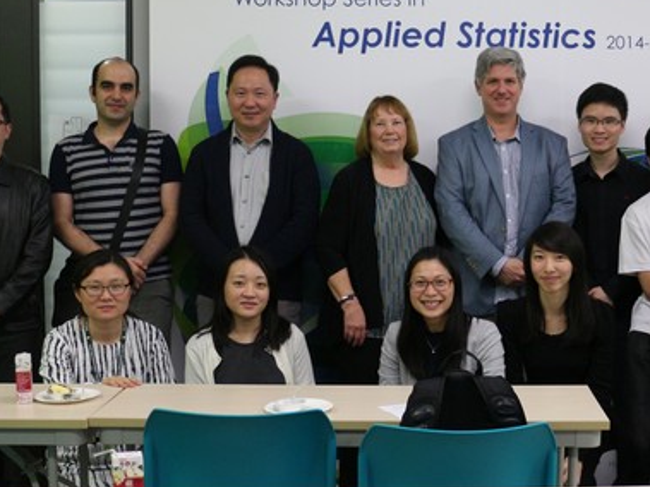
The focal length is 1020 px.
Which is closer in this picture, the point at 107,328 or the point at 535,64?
the point at 107,328

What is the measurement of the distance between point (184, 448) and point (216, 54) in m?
2.49

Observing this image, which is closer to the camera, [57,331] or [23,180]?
[57,331]

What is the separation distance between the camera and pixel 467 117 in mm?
4641

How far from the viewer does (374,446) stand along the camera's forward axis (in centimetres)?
239

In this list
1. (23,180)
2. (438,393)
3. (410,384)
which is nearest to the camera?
(438,393)

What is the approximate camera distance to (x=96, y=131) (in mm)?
4426

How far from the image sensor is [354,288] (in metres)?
4.18

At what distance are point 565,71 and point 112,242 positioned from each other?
6.99ft

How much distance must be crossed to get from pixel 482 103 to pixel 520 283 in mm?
907

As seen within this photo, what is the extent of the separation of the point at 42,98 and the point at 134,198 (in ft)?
2.99

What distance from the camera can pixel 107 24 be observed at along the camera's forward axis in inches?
191

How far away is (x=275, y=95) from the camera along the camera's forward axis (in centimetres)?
435

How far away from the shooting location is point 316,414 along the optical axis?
2.56 metres

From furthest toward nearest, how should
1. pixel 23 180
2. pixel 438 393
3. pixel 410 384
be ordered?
1. pixel 23 180
2. pixel 410 384
3. pixel 438 393

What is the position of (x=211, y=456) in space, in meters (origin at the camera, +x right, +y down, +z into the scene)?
(-0.28, 0.53, 2.58)

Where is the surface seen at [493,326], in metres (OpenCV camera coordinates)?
(0.58, 0.29, 3.47)

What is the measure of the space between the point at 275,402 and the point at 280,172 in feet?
4.87

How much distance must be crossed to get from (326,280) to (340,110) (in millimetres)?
890

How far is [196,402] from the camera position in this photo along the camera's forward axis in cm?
307

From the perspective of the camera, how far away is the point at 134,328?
3608 mm

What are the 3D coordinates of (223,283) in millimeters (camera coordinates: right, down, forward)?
(-338, 136, 3508)

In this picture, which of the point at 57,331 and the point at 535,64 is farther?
the point at 535,64
